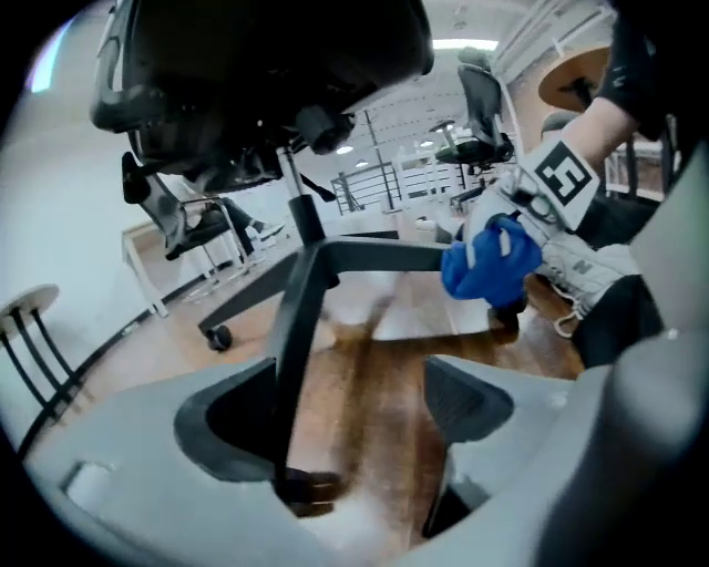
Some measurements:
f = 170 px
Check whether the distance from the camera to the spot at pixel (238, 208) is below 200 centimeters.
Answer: Yes
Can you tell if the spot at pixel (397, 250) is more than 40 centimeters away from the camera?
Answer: No
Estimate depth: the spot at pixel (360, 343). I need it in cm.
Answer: 27.9 centimeters
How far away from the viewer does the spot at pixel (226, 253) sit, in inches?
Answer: 75.1 inches
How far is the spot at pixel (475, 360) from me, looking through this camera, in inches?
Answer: 7.2 inches
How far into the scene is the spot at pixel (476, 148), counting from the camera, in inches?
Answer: 31.7 inches
